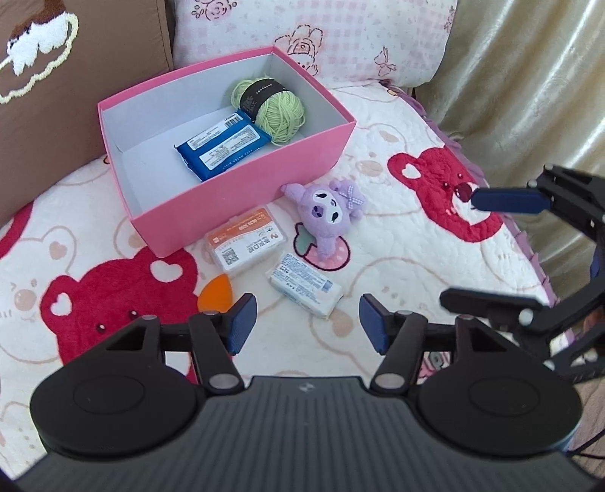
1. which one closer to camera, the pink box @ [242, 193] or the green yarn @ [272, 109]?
pink box
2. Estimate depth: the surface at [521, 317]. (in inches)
3.8
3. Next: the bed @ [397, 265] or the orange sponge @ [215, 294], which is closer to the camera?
orange sponge
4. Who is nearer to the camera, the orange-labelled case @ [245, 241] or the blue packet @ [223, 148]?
orange-labelled case
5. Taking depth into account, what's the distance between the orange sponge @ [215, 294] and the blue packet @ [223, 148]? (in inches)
8.0
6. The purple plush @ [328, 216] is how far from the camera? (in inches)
13.8
